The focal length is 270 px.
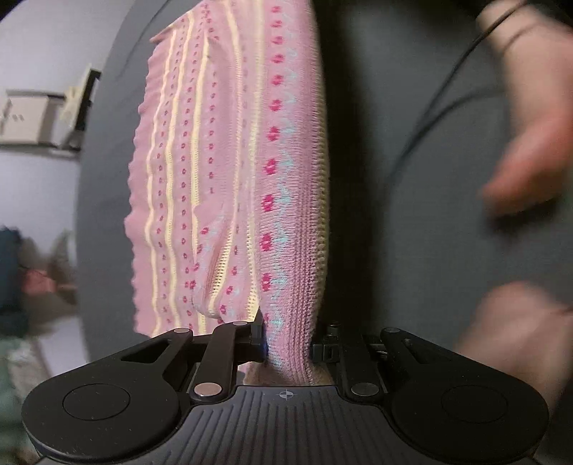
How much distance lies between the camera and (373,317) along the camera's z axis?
18.2 cm

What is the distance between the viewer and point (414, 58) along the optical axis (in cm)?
15.6

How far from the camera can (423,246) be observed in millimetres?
165

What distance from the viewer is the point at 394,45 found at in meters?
0.163

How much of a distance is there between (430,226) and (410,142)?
2.43 inches

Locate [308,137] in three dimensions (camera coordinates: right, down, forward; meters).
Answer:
(0.012, -0.049, 0.112)

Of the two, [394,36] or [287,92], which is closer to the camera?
[287,92]

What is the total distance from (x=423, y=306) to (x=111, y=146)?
531mm

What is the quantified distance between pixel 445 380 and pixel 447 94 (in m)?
0.191

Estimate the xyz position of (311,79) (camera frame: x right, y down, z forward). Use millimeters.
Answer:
(14, -82, 112)

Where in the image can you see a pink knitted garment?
(229, 172)

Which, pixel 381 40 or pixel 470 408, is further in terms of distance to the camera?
pixel 381 40

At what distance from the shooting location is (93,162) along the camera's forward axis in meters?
0.454

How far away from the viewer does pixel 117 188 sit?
0.378 meters

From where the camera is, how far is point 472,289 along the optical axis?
145mm

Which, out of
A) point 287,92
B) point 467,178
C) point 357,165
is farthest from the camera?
point 357,165

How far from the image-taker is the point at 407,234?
17.0 centimetres

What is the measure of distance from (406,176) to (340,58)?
0.122 metres
